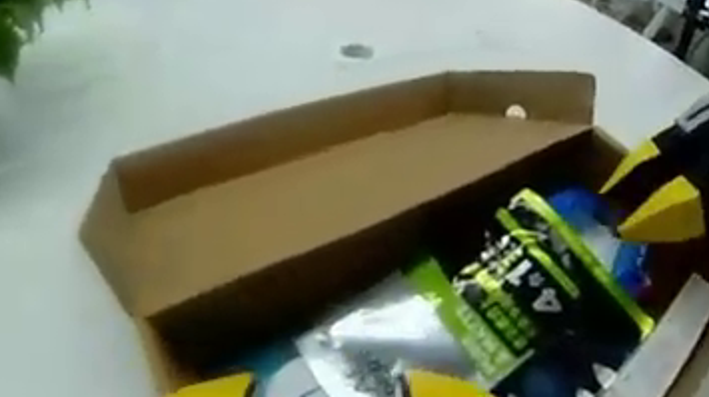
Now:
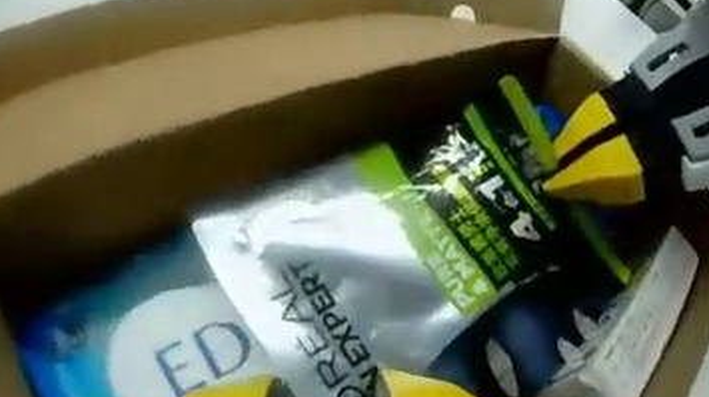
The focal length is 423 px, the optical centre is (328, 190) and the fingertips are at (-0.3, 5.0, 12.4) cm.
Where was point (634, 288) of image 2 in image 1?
[651, 333]
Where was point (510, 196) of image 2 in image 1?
[536, 277]
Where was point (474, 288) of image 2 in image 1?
[497, 359]
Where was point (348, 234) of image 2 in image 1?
[401, 327]
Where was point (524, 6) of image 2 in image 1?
[563, 102]
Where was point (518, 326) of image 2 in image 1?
[536, 383]
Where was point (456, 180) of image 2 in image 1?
[487, 274]
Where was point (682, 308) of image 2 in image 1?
[698, 339]
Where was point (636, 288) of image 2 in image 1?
[651, 333]
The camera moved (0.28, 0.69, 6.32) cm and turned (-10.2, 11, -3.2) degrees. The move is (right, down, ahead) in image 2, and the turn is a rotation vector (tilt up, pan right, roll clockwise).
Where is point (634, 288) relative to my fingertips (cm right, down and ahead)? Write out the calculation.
In image 1: (651, 333)
Lens distortion: too large to triangulate
Depth by eye ≈ 14.3 cm
Right of the camera ≈ 13.1 cm
Down from the camera ≈ 4.2 cm
Offset = (right, down, depth) - fingertips = (13.1, 4.2, 14.3) - (-0.3, 5.0, 12.4) = (13.4, -0.8, 1.9) cm
If I closed now, would that point be between the fingertips? no
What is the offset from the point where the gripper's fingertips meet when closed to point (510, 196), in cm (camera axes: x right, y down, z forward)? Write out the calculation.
In image 1: (536, 277)
Lens distortion: too large to triangulate
Depth by eye ≈ 16.2 cm
Right of the camera ≈ 7.4 cm
Down from the camera ≈ 0.2 cm
Offset = (right, down, depth) - fingertips = (7.4, 0.2, 16.2) - (-0.3, 5.0, 12.4) = (7.7, -4.8, 3.8) cm
If I closed now, would that point be between the fingertips? no
